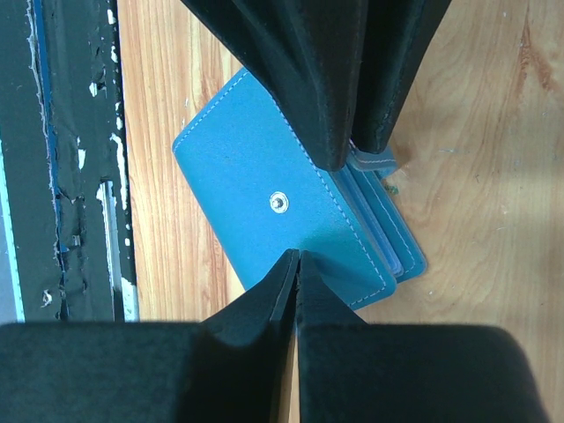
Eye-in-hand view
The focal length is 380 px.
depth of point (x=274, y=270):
121 millimeters
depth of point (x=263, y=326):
77 millimeters
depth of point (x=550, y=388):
136 millimeters
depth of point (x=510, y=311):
139 millimeters
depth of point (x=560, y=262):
128 millimeters
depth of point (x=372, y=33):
84 millimeters
